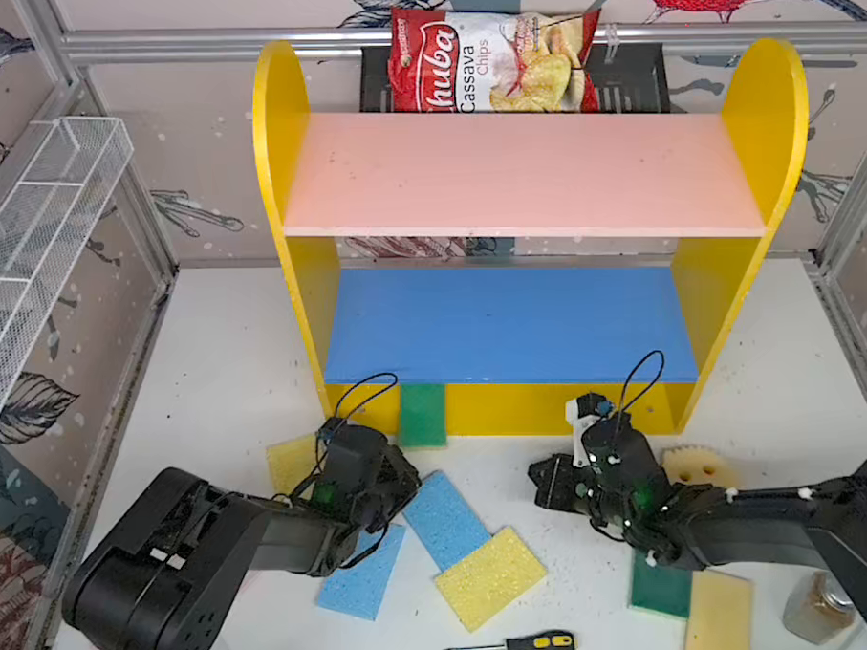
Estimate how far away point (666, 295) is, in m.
1.008
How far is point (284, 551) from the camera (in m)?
0.617
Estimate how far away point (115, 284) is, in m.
1.147
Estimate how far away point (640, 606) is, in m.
0.842
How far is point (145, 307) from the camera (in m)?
1.231
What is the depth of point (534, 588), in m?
0.865
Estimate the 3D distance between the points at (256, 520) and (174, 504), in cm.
6.5
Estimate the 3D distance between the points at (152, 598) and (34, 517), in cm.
57.0
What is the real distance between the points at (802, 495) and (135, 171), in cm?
104.9
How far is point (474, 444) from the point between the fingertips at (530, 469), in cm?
9.1
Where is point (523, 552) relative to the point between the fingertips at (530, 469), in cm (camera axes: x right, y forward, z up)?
-1.3, -4.4, -9.5
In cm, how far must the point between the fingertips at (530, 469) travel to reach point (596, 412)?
14.0
